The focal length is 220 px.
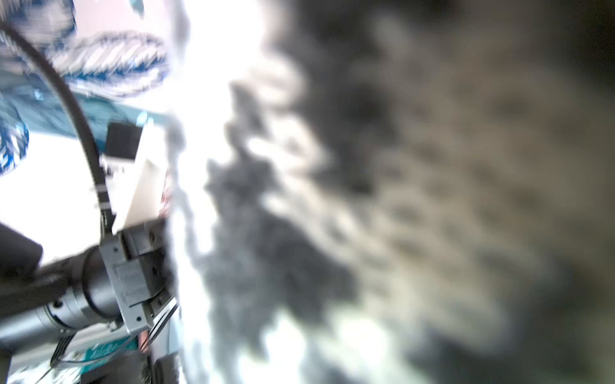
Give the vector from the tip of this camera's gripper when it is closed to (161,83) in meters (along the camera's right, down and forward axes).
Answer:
(-0.275, -0.241, 0.313)

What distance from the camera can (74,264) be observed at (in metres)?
0.142

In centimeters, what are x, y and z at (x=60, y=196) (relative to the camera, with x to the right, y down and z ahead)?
(-42.7, 0.8, 37.2)

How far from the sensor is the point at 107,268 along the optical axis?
13.1 centimetres

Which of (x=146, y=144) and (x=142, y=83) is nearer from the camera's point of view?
(x=146, y=144)

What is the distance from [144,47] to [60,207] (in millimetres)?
301

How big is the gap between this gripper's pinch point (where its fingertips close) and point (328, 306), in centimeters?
5.5

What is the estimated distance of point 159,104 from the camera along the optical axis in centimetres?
42.2

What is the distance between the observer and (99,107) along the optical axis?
37.8cm

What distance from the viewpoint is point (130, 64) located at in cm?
37.5

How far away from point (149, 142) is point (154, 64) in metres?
0.322

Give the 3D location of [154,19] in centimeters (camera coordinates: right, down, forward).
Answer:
(-25.4, -26.9, 36.1)

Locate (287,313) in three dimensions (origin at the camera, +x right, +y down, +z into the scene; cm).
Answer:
(-0.4, 2.7, 5.0)

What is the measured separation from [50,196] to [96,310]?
1.230 ft

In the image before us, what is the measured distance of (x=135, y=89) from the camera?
0.392m

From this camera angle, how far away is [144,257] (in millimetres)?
136

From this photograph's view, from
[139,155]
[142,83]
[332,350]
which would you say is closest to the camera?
[332,350]

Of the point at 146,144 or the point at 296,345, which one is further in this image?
the point at 146,144

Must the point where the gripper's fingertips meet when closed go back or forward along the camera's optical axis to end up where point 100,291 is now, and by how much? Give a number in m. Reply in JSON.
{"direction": "forward", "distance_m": 0.046}

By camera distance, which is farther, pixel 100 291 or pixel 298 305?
pixel 100 291

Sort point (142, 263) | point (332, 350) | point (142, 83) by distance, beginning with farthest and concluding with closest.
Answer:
point (142, 83), point (142, 263), point (332, 350)

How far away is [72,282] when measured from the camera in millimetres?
139

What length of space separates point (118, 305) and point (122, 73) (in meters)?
0.399

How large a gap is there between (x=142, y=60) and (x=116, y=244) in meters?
0.390

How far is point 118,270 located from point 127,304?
0.069ft

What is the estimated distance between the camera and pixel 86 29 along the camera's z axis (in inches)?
12.88
